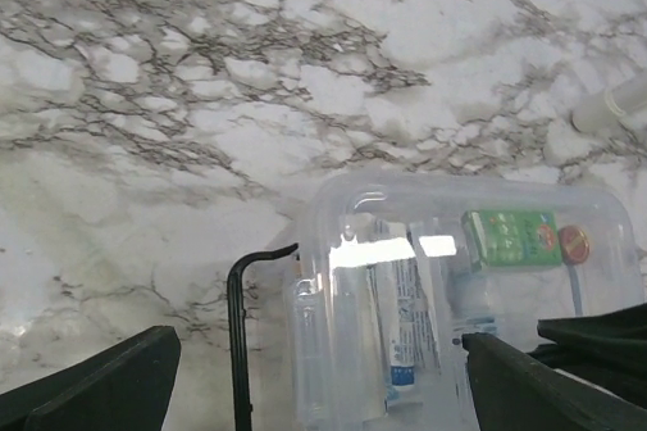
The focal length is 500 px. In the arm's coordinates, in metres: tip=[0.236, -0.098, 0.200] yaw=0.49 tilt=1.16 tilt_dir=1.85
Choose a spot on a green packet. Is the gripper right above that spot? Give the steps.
Green packet: pixel (513, 237)
Spot straight below the gripper: (198, 376)
Gap right in the picture ≈ 0.150 m
Gap up in the picture ≈ 0.074 m
Picture right, in the arm's axes = (cos(yaw), sin(yaw)) = (cos(0.49), sin(0.49)) = (0.882, 0.471)
Picture up, in the arm's axes = (-sin(yaw), cos(yaw)) = (-0.471, 0.882)
Move = gap right * picture right + gap up * picture up = 0.150 * (0.882, 0.471) + 0.074 * (-0.471, 0.882) = (0.097, 0.136) m
Goal = tip + move = (0.236, -0.098) + (0.097, 0.136) = (0.333, 0.038) m
Distance to move = sqrt(0.097^2 + 0.136^2) = 0.167 m
Lined up (within 0.02 m)? 0.167 >= 0.02, so no
